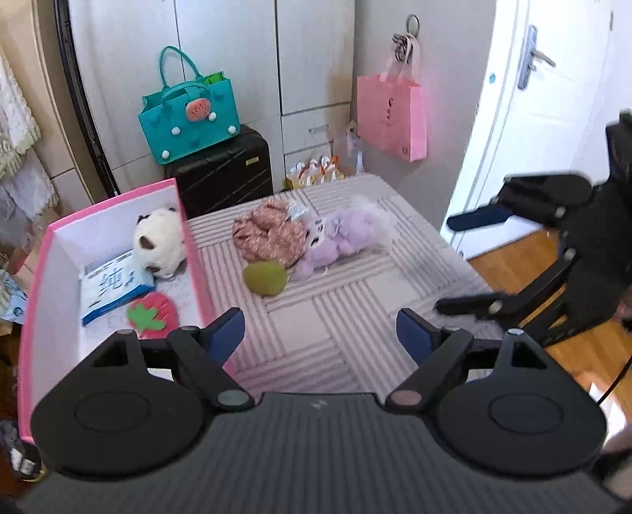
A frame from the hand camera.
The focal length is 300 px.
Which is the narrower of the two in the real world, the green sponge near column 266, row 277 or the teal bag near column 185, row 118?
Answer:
the green sponge
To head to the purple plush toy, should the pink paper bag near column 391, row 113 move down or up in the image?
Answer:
down
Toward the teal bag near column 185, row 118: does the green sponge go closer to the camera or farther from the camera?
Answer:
farther
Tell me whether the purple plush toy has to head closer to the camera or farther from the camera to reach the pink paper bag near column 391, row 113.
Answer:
farther
